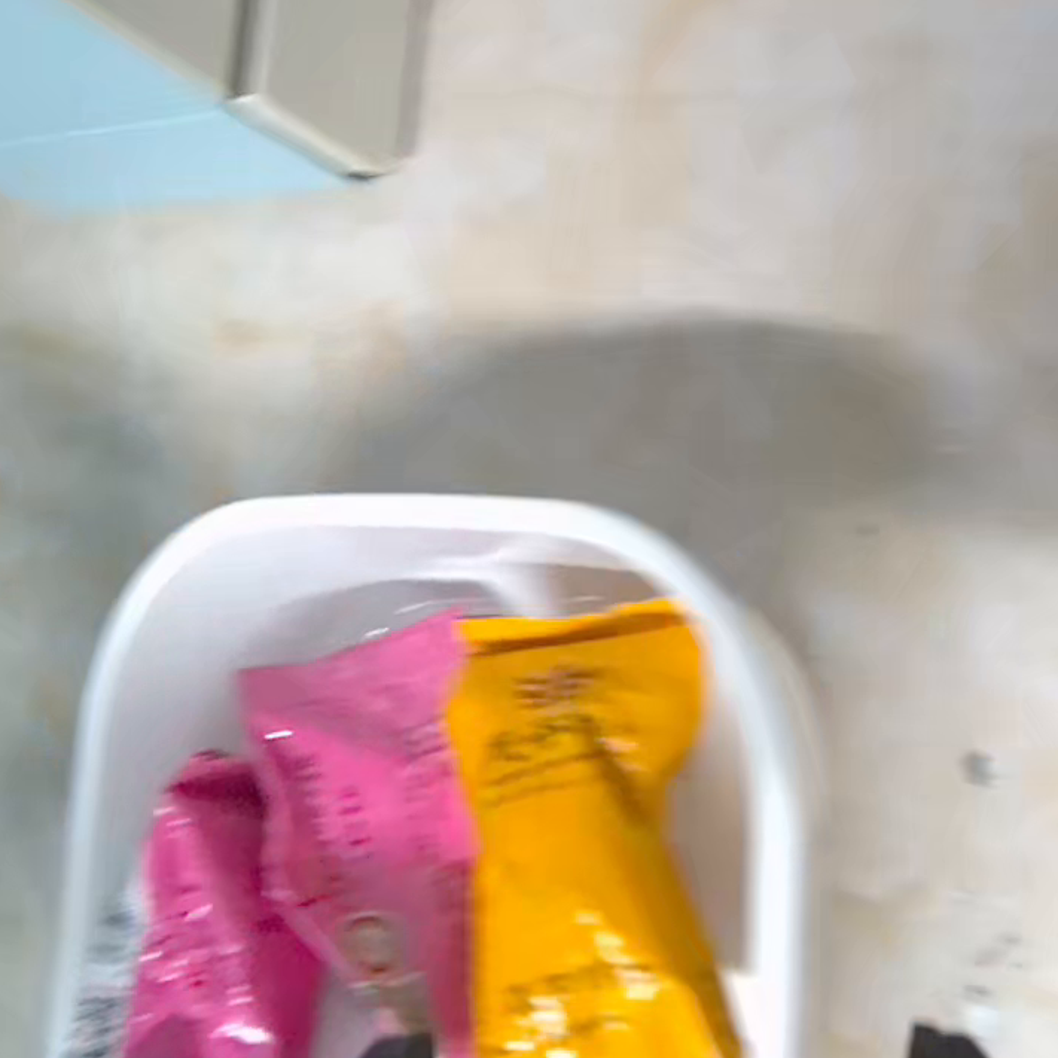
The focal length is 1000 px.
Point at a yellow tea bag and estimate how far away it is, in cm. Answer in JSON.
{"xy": [609, 1055], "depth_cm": 17.4}
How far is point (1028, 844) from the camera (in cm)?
19.6
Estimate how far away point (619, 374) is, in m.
0.241
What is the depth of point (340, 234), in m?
0.281
